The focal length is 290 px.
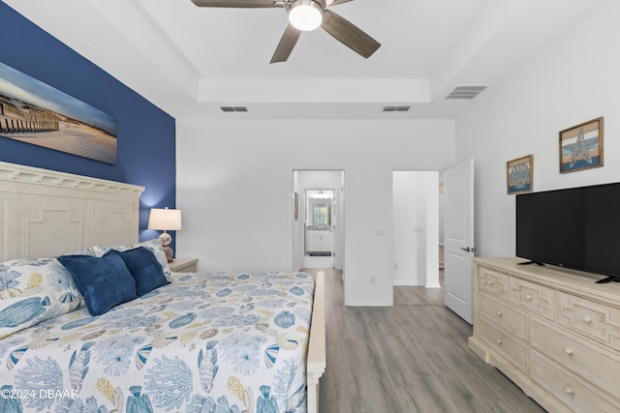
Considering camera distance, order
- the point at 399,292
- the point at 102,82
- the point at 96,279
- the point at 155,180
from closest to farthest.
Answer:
the point at 96,279 → the point at 102,82 → the point at 155,180 → the point at 399,292

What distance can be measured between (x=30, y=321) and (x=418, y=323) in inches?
138

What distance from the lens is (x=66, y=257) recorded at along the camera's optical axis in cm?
188

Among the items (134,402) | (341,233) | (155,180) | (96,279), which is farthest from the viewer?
(341,233)

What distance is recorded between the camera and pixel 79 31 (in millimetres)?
2270

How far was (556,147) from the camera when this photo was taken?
2.46 m

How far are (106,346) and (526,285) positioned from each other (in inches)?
105

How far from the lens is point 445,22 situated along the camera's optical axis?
257cm

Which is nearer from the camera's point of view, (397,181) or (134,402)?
(134,402)

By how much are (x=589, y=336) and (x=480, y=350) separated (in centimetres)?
115

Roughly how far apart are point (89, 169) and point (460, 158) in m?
4.41

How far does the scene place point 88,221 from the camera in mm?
2525

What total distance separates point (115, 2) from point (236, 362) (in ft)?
8.67

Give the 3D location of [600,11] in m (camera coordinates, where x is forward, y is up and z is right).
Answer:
(2.04, 1.37, 2.03)

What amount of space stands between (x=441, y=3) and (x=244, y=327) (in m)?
2.78

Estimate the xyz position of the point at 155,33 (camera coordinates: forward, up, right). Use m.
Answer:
(2.69, 1.60, -1.42)

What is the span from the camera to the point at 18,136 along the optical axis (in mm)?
2047

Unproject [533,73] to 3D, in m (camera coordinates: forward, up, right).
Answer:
(2.71, 1.23, 2.07)

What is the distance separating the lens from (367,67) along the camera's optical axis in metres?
3.35

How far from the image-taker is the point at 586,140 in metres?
2.16

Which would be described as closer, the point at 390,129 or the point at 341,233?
the point at 390,129

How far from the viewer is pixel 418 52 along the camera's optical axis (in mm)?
3062

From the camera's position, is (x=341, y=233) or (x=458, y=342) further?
(x=341, y=233)
